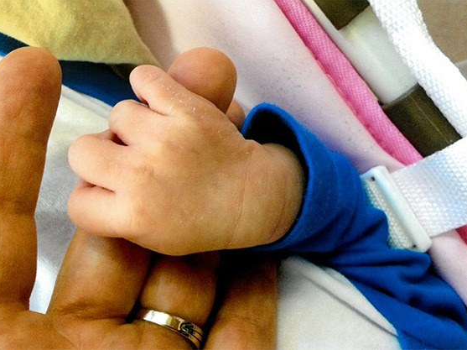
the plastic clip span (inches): 1
